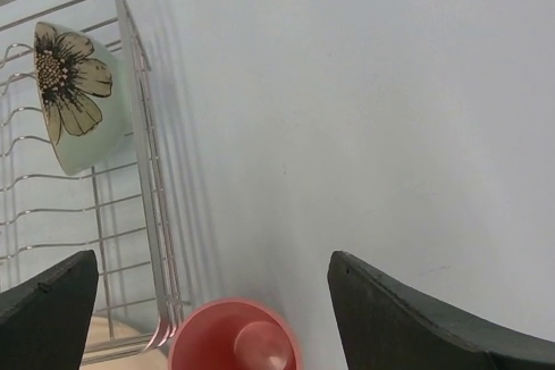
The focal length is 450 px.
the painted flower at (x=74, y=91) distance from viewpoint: 307 millimetres.
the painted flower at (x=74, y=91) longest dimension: 74 millimetres.
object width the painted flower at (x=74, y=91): 52 millimetres.
